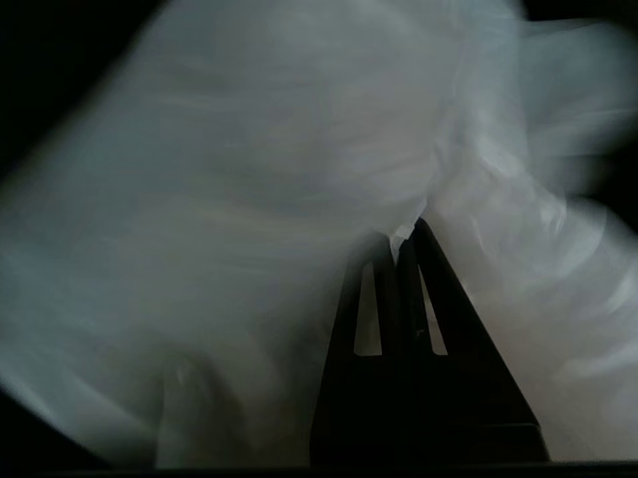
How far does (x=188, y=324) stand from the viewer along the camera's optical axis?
13.4cm

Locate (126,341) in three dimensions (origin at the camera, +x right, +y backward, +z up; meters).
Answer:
(-0.058, -0.136, -0.031)

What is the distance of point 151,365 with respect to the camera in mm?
135

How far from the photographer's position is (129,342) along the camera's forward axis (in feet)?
0.445

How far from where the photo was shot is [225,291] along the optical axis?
0.445ft

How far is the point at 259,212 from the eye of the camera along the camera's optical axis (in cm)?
13.9

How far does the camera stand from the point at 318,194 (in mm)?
139

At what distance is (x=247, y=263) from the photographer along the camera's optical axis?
137mm

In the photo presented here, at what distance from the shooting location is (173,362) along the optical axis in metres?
0.133

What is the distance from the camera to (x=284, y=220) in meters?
0.139
